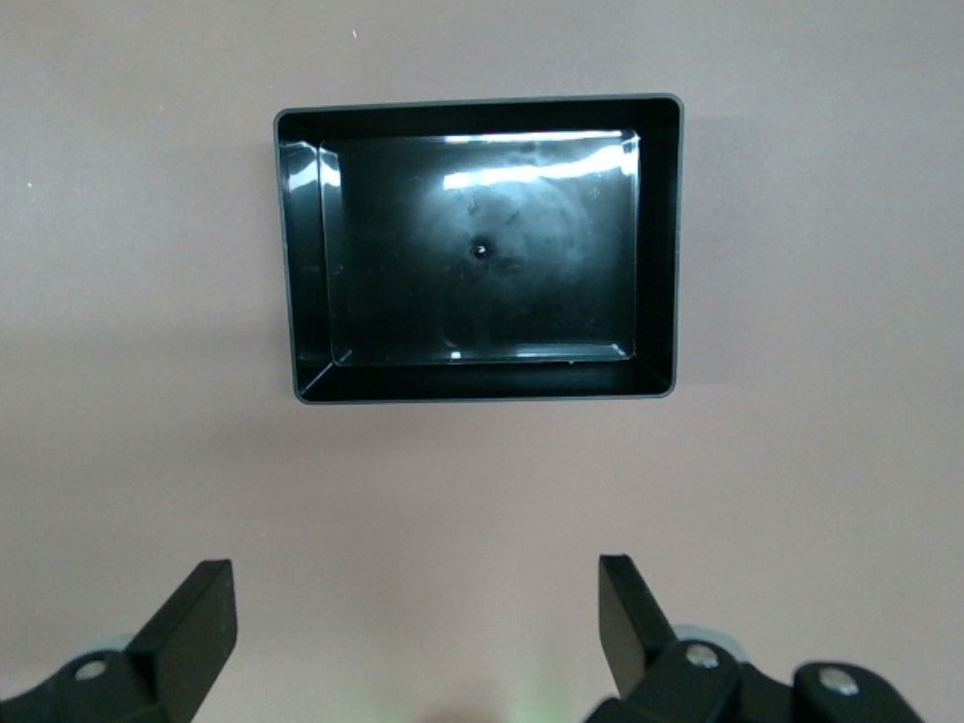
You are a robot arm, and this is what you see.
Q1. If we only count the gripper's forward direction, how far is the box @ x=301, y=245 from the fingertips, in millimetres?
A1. 391 mm

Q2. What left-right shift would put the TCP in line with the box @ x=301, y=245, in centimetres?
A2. left 12.2 cm

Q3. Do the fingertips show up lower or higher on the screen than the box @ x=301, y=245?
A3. lower

